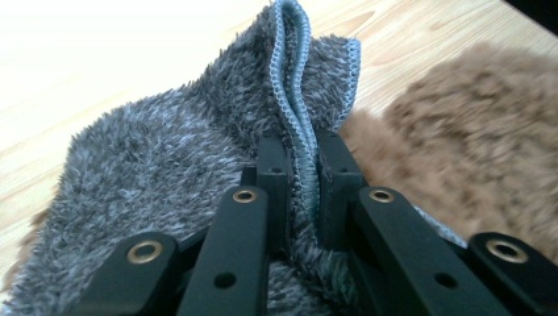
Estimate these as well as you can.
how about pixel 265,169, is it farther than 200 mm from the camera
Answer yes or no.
No
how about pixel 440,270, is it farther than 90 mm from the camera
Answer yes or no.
No
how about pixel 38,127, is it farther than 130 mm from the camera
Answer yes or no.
Yes
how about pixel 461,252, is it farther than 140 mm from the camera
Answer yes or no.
No
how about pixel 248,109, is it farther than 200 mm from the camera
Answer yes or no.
No
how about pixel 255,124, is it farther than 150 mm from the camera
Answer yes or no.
No
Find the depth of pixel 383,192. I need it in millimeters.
77 mm
